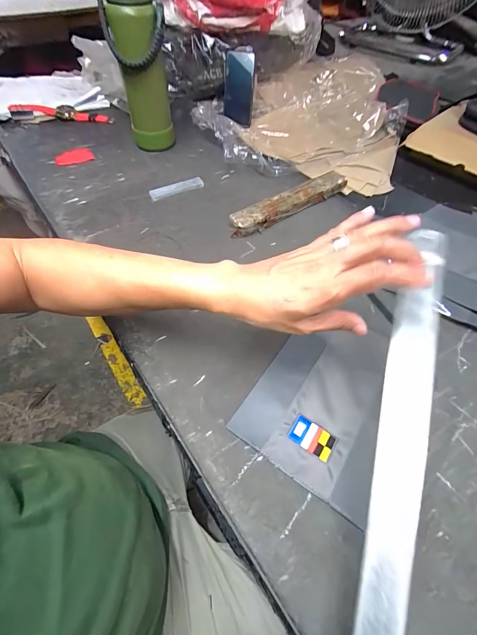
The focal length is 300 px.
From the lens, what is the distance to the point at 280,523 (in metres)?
0.294

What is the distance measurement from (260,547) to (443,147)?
858 millimetres

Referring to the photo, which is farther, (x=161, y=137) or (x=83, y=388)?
(x=83, y=388)

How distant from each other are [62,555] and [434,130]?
3.298 ft

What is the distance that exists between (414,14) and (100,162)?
55.75 inches

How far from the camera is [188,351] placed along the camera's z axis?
400mm

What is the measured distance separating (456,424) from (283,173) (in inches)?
22.15

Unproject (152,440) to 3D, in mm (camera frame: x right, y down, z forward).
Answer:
(-159, 228, 553)

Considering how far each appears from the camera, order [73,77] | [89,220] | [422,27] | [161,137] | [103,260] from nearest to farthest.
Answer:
1. [103,260]
2. [89,220]
3. [161,137]
4. [73,77]
5. [422,27]

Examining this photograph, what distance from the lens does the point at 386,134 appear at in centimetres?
76.8

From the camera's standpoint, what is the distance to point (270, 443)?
33.3 cm

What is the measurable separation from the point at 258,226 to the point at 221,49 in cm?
65.7

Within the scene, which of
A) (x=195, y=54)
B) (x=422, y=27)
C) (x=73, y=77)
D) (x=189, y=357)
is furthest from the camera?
(x=422, y=27)

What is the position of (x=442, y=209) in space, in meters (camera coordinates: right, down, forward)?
(0.382, -0.203, 0.560)

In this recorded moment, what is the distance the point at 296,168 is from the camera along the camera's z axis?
2.205 feet

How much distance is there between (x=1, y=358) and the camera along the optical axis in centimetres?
137.1

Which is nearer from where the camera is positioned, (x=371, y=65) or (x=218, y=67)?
(x=218, y=67)

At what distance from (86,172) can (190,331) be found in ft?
1.656

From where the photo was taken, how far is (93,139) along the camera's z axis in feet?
2.472

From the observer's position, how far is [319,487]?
1.009 feet

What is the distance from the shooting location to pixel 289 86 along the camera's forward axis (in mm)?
914

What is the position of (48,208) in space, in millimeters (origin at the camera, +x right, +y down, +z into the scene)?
(-368, -211, 577)

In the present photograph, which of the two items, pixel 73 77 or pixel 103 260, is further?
pixel 73 77
